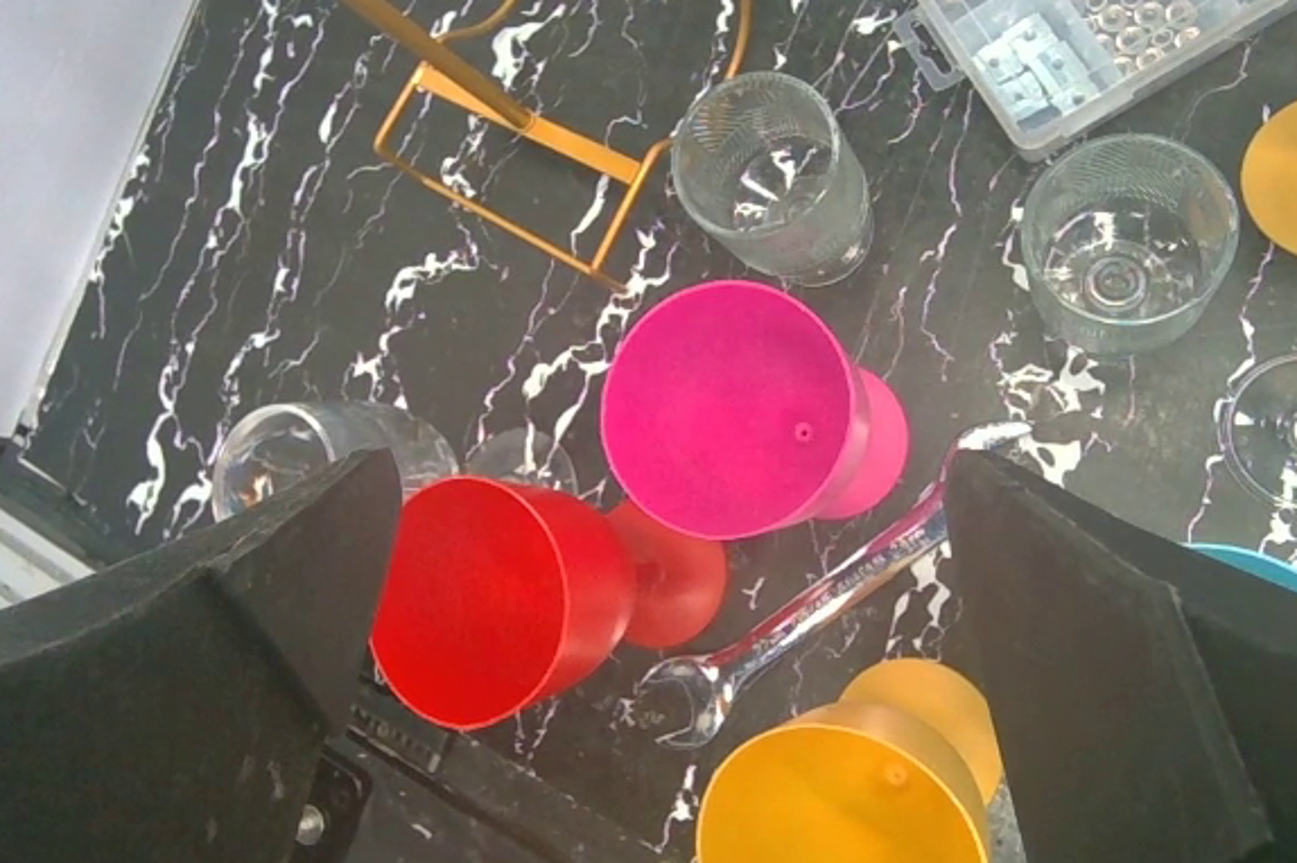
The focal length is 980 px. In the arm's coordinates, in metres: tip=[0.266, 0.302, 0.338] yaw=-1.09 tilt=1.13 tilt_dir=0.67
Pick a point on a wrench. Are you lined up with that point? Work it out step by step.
Wrench: pixel (710, 678)
Where the gripper would land, going straight down: (938, 527)
Offset right in the image ≈ -0.110 m
Offset up in the image ≈ -0.069 m
Image right, in the arm's axes = (cos(yaw), sin(yaw)) = (cos(-1.09), sin(-1.09)) = (0.462, -0.887)
Image up, in the arm's axes = (-sin(yaw), cos(yaw)) = (0.887, 0.462)
Move = offset right × image right + offset up × image up = -0.110 × (0.462, -0.887) + (-0.069) × (0.887, 0.462) = (-0.112, 0.066) m
New position = tip + move = (0.266, 0.302) + (-0.112, 0.066) = (0.154, 0.368) m
Distance to move = √((-0.112)² + 0.066²) = 0.130 m
Lined up (within 0.02 m)? 0.130 ≥ 0.02, so no
